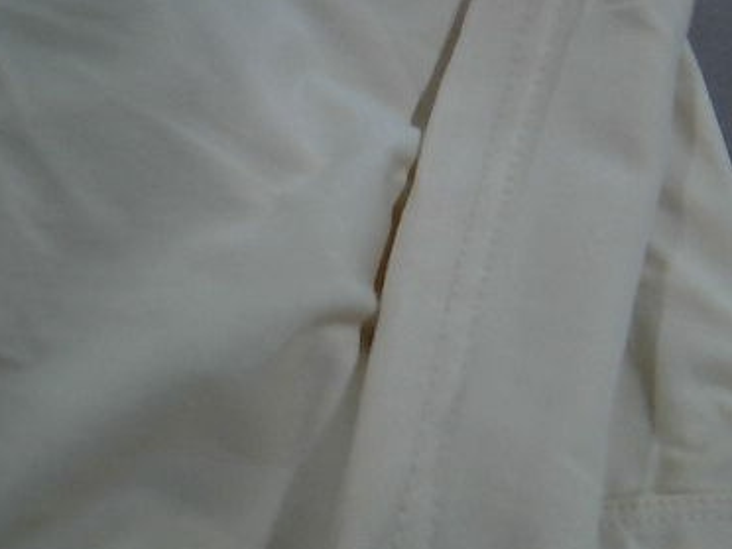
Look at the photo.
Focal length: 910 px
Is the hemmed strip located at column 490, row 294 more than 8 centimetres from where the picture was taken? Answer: Yes.
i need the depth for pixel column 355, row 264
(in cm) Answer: 19.2 centimetres.
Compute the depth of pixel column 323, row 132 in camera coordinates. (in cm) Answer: 20.6 centimetres.
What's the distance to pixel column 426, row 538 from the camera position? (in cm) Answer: 16.9 centimetres.
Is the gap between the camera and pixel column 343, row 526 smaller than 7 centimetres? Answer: No.
